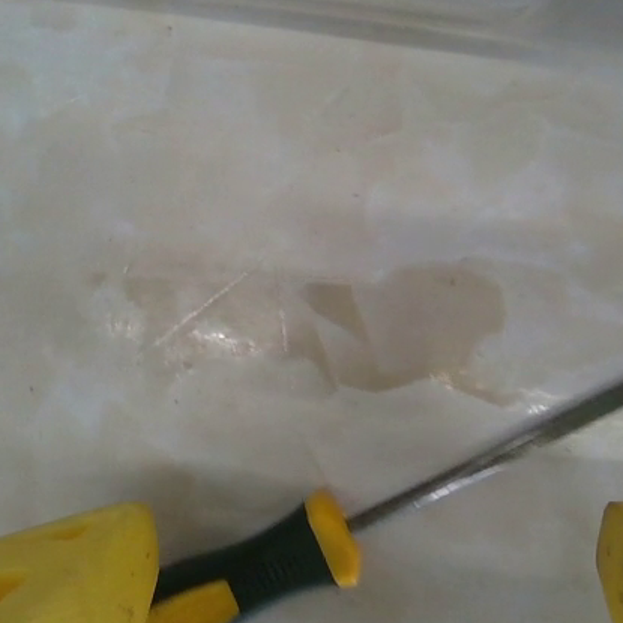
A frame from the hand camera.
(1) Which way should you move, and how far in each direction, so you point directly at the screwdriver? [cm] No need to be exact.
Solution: 3 centimeters left, then 2 centimeters down.
